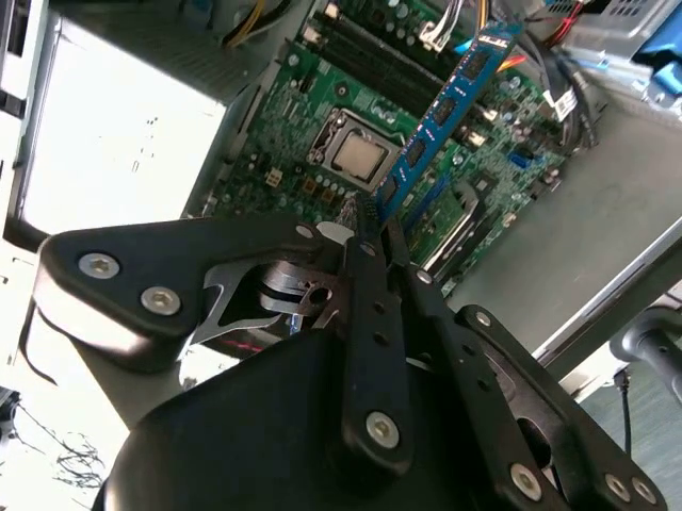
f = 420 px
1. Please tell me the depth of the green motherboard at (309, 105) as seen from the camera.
Approximately 0.337 metres
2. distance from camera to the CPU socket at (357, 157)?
Approximately 0.353 metres
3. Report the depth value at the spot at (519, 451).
Approximately 0.073 metres
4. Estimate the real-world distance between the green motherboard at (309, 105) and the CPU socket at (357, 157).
Approximately 0.056 metres
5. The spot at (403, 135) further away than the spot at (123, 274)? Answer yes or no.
Yes
